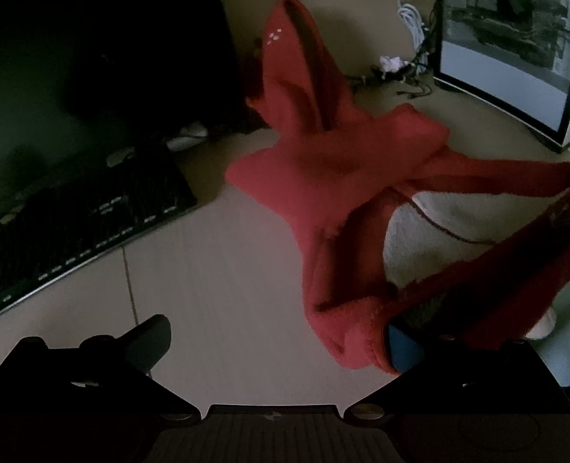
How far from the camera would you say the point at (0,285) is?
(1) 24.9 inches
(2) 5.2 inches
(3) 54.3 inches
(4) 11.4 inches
4

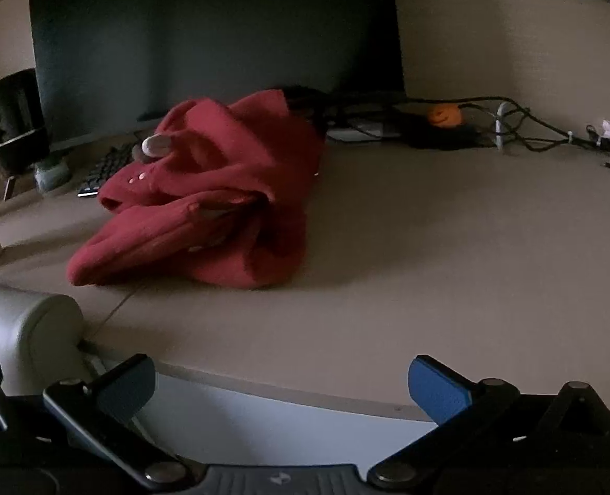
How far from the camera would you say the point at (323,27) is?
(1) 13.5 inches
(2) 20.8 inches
2

